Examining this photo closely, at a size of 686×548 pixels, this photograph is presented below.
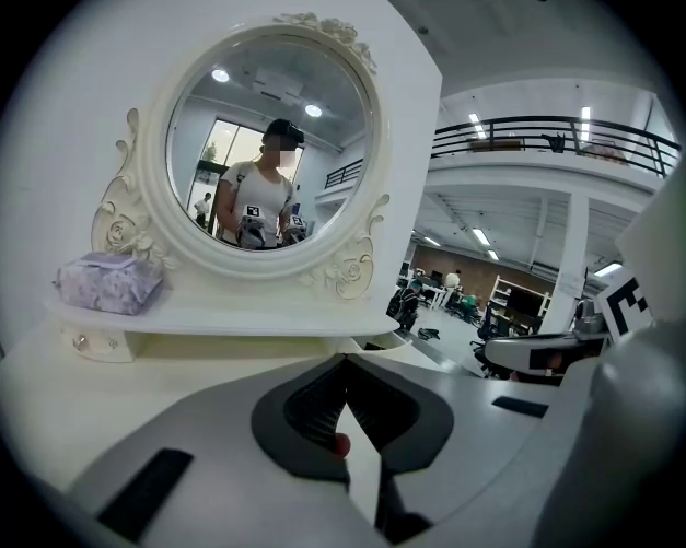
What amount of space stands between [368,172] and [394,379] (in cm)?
43.4

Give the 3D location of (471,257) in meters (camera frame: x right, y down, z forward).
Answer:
(3.815, -0.494, 4.200)

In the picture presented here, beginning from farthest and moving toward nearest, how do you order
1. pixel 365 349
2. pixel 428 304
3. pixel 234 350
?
pixel 428 304, pixel 365 349, pixel 234 350

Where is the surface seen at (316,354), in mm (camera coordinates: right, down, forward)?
(-59, 182, 346)

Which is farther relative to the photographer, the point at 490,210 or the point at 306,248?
the point at 490,210

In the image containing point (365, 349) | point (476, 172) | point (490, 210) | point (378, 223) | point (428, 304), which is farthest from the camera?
point (428, 304)

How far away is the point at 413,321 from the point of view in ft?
8.293

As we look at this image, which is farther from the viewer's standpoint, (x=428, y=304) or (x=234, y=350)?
(x=428, y=304)

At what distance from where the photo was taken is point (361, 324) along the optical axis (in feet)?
1.180

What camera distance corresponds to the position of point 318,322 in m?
0.318

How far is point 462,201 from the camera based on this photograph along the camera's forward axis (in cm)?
270.8

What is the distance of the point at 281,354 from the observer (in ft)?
1.027

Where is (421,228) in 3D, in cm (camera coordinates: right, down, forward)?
(213.5, -125.2, 415.5)

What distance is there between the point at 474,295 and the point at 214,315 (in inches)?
224.47

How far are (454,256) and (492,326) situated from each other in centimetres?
245.6

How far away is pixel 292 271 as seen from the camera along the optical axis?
1.120 ft

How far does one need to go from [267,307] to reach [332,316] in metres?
0.138

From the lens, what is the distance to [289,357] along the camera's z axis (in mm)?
315

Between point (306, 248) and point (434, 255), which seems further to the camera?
point (434, 255)

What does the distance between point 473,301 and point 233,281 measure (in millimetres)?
5497

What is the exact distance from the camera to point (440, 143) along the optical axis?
7.752ft

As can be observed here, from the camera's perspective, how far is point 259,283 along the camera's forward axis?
12.74 inches

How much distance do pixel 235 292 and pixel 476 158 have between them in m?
2.957
